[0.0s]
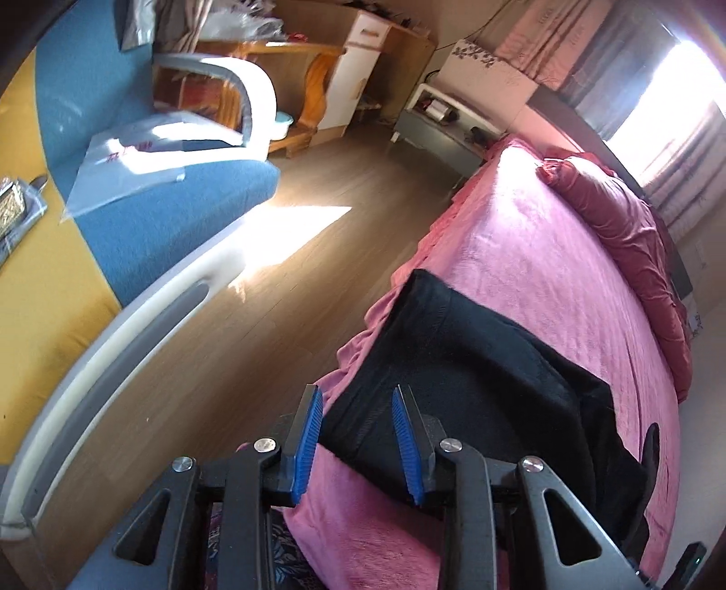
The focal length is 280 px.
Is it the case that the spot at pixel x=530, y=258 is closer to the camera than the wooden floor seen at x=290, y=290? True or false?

true

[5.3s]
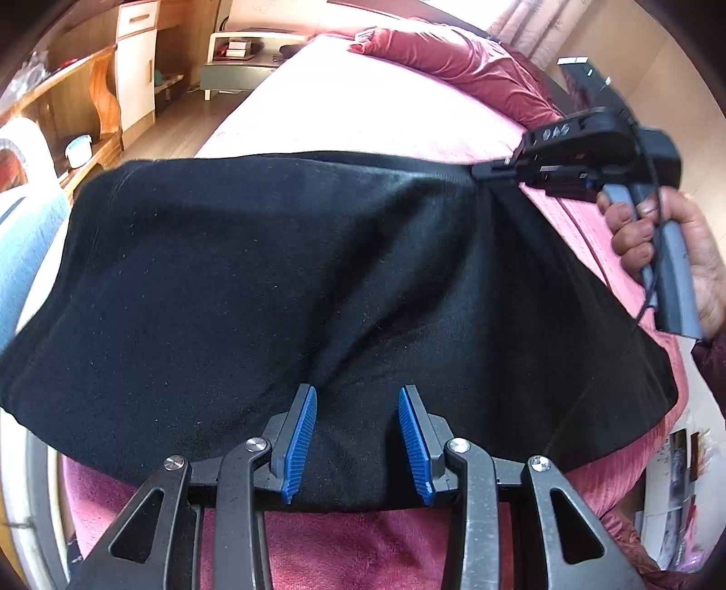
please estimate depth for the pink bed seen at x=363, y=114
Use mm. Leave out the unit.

272

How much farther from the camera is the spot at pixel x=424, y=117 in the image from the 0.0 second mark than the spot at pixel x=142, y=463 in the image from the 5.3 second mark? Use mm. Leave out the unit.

1142

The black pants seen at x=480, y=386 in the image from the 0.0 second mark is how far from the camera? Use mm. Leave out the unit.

206

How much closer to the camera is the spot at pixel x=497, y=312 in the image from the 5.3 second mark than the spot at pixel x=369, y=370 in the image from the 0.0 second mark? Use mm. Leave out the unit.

37

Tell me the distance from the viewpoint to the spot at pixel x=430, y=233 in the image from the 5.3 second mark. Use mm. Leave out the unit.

166

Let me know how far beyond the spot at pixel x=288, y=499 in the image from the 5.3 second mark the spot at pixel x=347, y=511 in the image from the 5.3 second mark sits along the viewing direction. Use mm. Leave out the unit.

36

